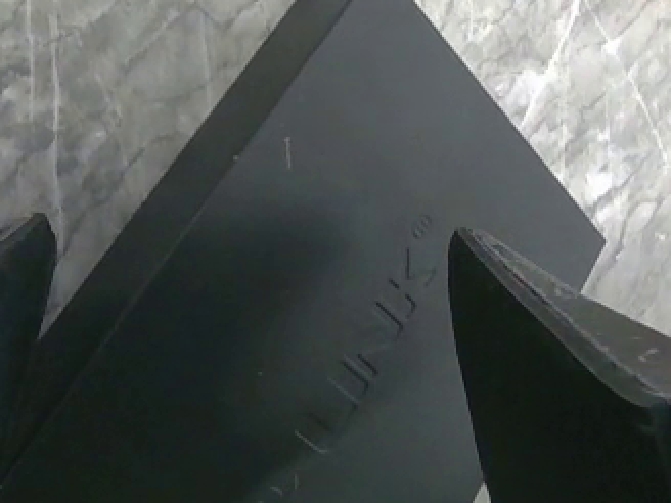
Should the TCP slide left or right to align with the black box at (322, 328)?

The side of the gripper that the black box at (322, 328) is on is the right.

